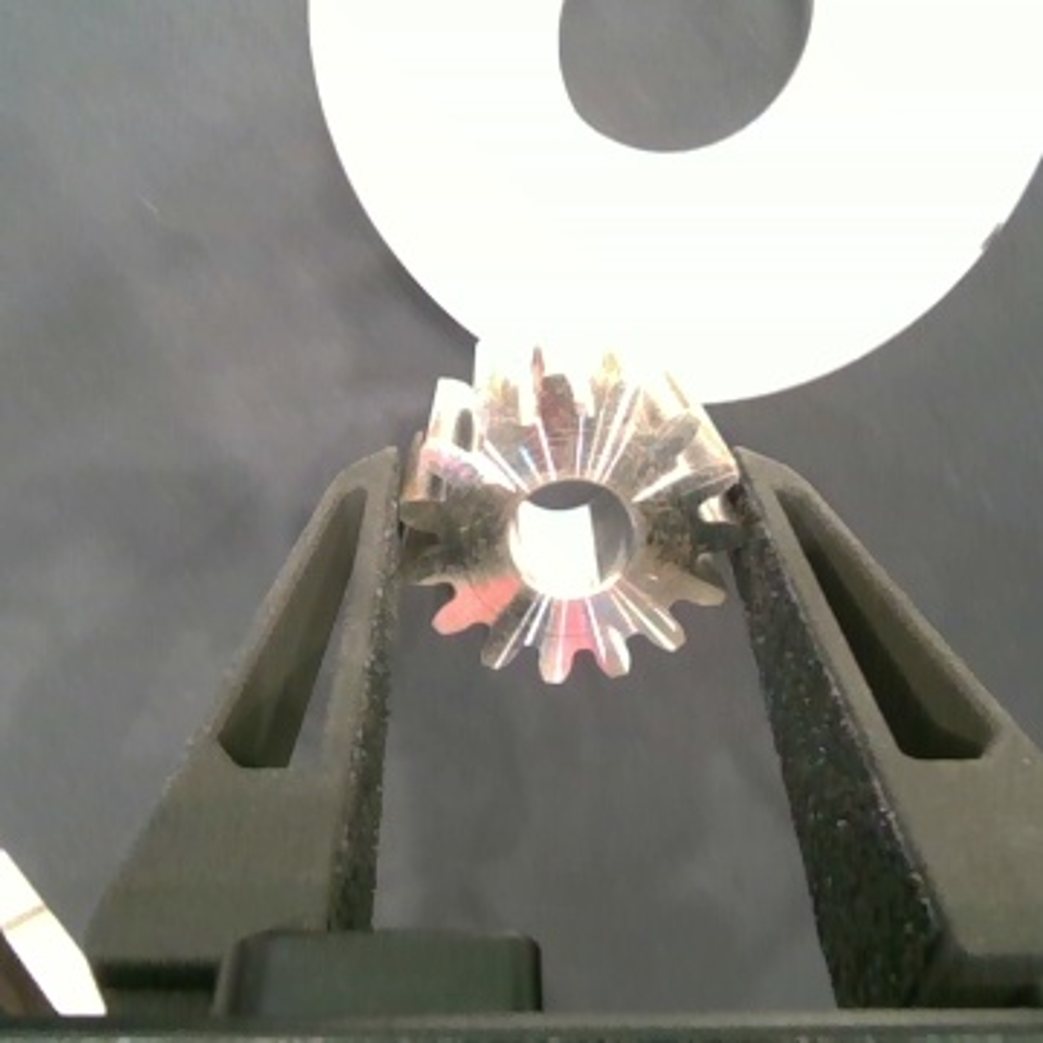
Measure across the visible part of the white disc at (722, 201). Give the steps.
True size ≈ 12.4 cm
Edges: (363, 201), (1015, 201)
Size in the image = 1015 - 363 = 652 px
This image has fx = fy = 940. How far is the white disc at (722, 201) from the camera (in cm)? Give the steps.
Depth = focal length · true size / size in the image = 940 · 12.4 / 652 = 17.9 cm
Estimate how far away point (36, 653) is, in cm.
22.3
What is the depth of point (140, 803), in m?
0.230
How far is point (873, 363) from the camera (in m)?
0.190
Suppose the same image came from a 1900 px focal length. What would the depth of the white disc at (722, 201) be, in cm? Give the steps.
Depth = focal length · true size / size in the image = 1900 · 12.4 / 652 = 36.1 cm
